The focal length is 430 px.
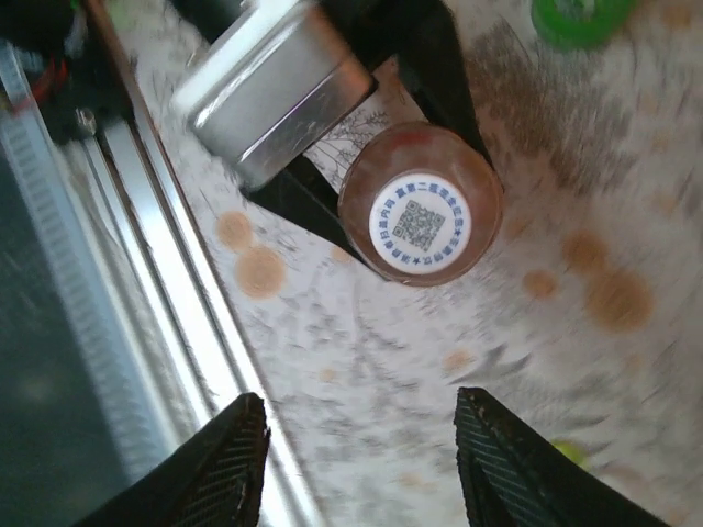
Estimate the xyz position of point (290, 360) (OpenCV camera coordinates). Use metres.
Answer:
(-0.048, 0.071, 0.329)

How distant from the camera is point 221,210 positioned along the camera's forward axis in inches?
13.49

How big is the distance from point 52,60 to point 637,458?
0.54 m

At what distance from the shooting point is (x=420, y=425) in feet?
1.03

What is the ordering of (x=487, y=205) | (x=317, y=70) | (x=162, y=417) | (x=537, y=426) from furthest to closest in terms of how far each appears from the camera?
(x=162, y=417), (x=537, y=426), (x=487, y=205), (x=317, y=70)

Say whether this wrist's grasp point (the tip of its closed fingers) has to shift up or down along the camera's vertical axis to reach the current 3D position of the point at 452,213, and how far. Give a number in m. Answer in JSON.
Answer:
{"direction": "up", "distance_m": 0.047}

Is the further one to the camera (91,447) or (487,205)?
(91,447)

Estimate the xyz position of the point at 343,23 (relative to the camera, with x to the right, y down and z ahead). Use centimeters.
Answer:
(-0.2, -5.7, 9.9)

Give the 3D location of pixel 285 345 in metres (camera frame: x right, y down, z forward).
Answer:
(-0.052, 0.060, 0.330)

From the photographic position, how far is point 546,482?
55 mm

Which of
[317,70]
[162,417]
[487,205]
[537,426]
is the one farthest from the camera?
[162,417]

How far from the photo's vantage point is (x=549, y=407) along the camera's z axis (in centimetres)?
30.4

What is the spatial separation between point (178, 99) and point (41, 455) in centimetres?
37.4

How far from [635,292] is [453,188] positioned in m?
0.26

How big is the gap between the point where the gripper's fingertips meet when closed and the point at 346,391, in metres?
0.23

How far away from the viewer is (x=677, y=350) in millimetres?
296

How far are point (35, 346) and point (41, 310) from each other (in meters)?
0.03

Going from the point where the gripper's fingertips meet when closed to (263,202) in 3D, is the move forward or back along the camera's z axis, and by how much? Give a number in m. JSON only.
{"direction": "forward", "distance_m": 0.071}

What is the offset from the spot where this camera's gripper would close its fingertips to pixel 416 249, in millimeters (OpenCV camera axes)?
(16, -37, 25)

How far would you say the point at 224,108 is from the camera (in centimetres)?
9.8

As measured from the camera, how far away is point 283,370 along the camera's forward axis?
329 mm

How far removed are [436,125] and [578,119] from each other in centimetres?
21.0

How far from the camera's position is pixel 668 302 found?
0.981ft

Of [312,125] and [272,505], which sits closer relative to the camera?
[312,125]

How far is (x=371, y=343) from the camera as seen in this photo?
322mm

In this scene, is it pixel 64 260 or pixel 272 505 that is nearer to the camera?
pixel 272 505

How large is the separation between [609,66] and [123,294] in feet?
1.36
